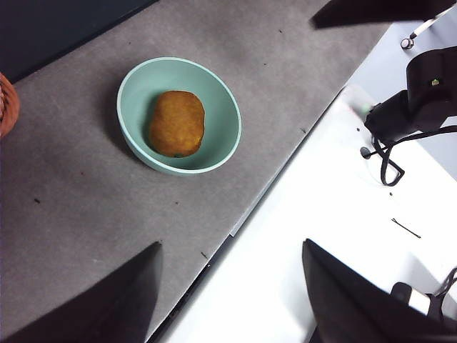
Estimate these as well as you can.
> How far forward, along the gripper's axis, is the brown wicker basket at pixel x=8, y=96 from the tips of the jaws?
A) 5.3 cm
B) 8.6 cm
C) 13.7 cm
C
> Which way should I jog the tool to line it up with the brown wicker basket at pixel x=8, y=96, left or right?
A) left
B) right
A
